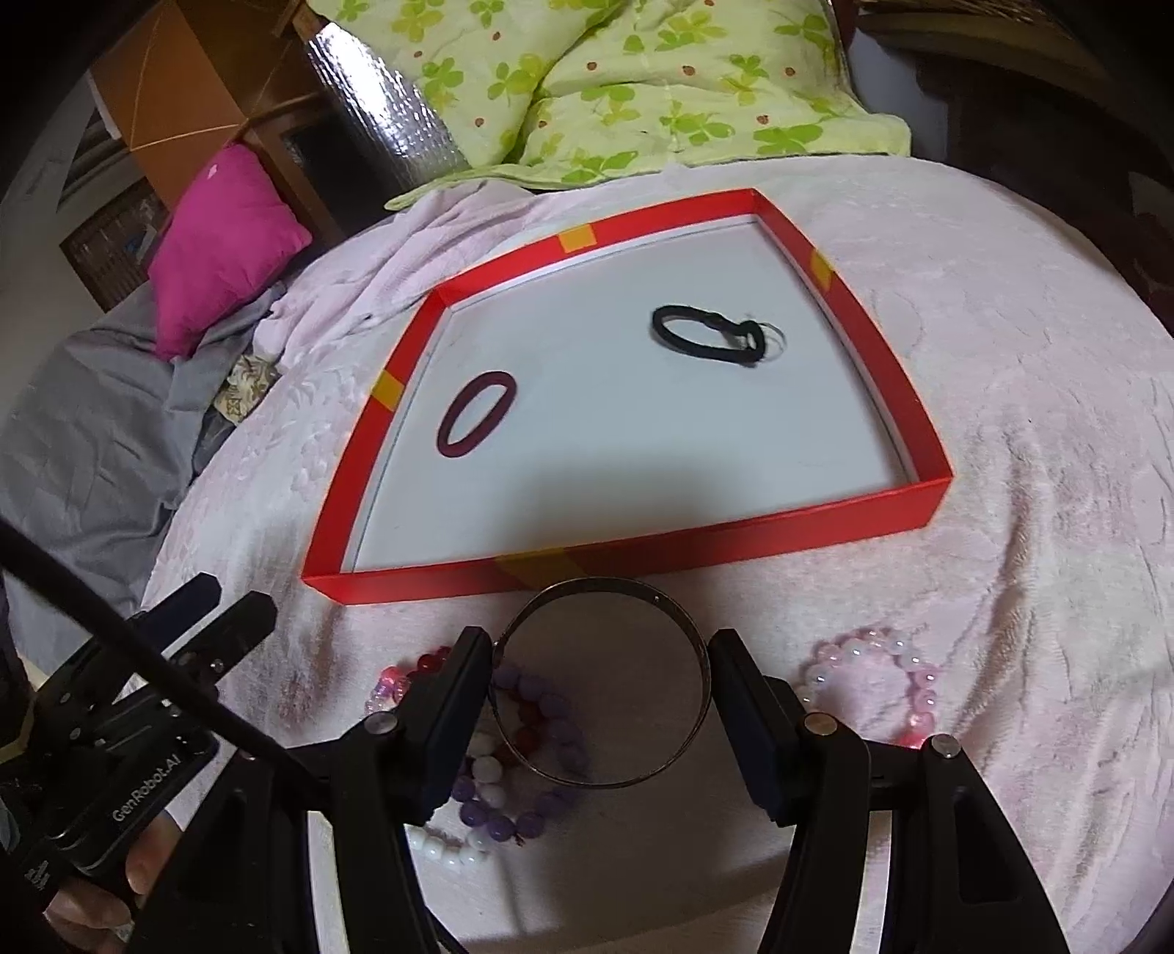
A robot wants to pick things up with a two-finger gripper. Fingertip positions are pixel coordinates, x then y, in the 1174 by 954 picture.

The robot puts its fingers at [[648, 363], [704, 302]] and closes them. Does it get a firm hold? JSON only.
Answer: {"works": true}

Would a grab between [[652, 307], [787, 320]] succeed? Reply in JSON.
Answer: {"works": false, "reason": "slips"}

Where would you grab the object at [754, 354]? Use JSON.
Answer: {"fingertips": [[646, 316], [792, 369]]}

